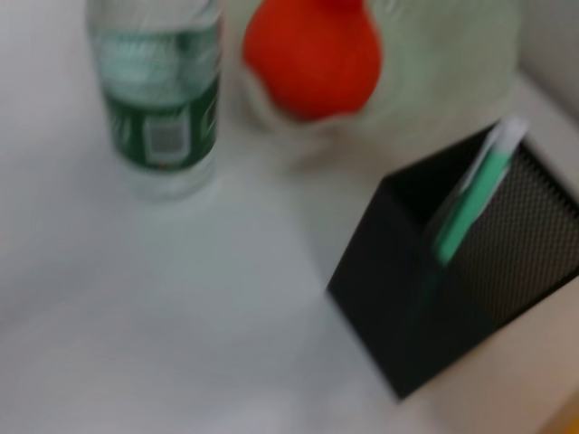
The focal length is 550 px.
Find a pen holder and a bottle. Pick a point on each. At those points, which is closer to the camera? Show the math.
Pen holder: at (452, 299), depth ≈ 20.5 cm
Bottle: at (164, 100), depth ≈ 25.4 cm
Depths: 20.5 < 25.4
Closer to the camera: pen holder
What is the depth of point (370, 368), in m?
0.291
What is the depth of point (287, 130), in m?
0.309
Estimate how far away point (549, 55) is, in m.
0.402
